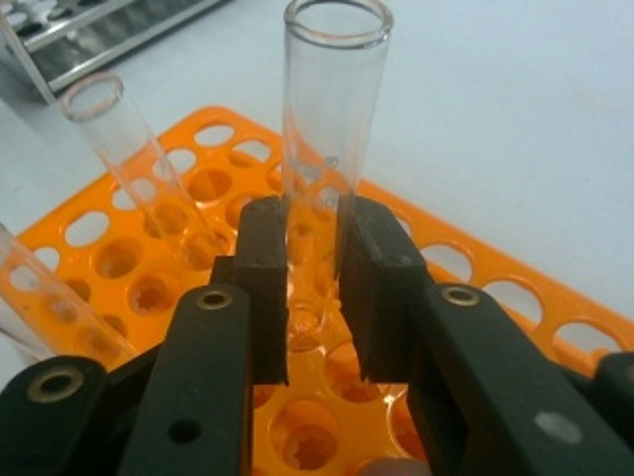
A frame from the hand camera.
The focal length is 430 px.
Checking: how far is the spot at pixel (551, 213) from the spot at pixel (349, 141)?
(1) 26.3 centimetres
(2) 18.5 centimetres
2
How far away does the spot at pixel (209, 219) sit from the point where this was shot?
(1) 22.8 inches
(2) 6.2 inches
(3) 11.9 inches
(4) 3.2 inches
2
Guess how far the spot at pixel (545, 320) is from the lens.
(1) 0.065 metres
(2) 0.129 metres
2
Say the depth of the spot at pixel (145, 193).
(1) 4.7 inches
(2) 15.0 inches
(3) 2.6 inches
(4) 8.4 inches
1
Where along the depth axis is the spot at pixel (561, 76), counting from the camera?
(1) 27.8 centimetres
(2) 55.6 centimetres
1
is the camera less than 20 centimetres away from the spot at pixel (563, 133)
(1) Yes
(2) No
2
